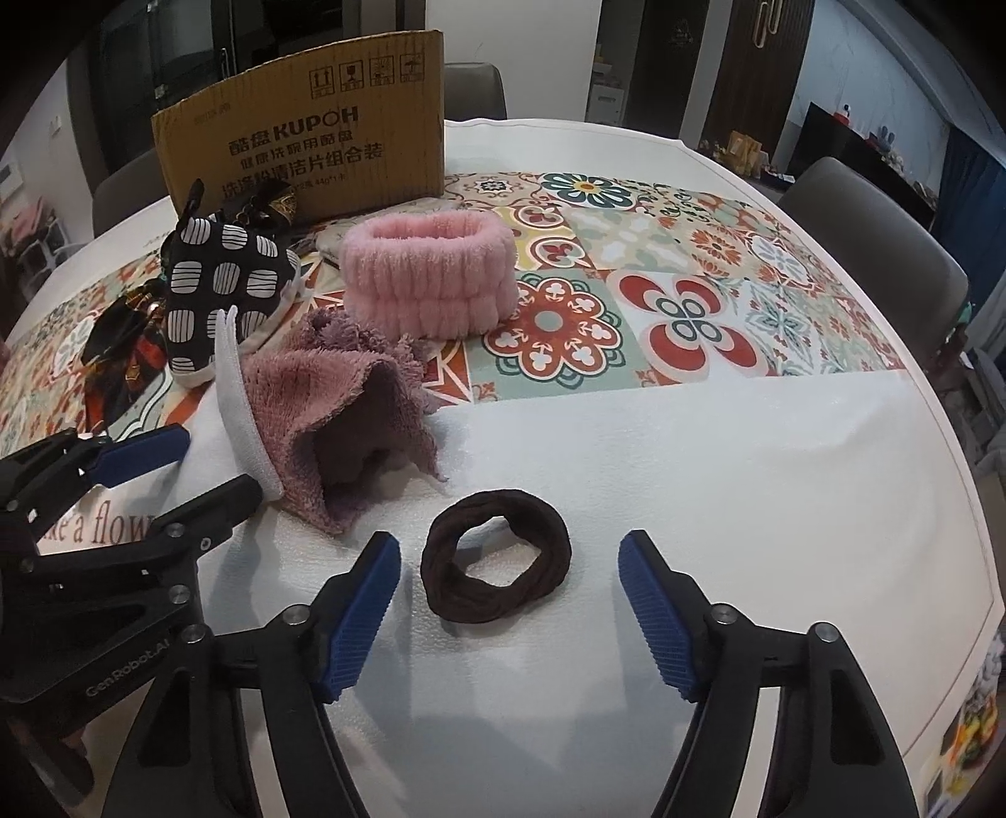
Q: Work out how far the mauve cloth at (337,399) is from the camera's viewpoint.
(a) 10.8 cm
(b) 23.2 cm
A: a
Q: distance from camera to the cardboard box at (344,120)?
(a) 30.3 cm
(b) 18.9 cm
A: b
Q: What's the black scrunchie's width?
(a) 1.5 cm
(b) 3.3 cm
(c) 2.3 cm
(d) 4.8 cm
A: d
